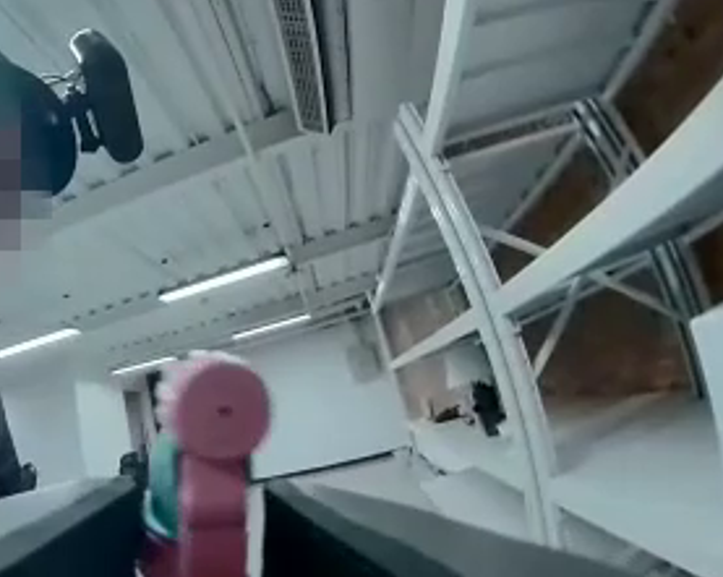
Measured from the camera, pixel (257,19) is 158.4 centimetres away.
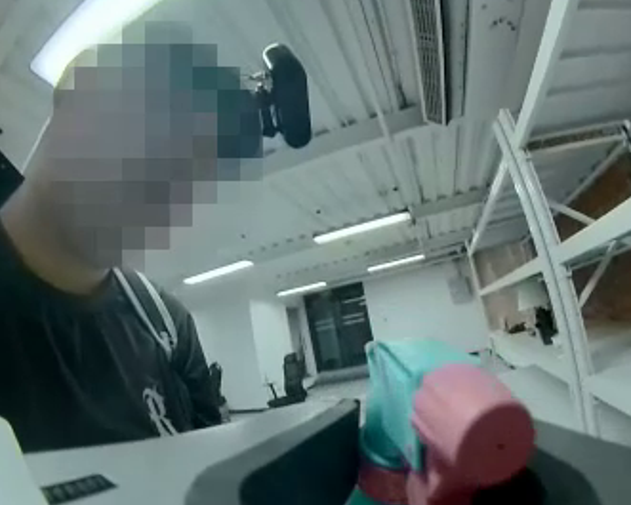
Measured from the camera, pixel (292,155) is 244.7 centimetres away.
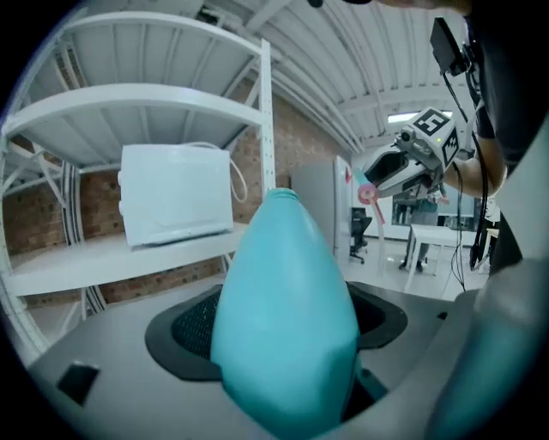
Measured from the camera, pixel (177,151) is 26.4 centimetres away.
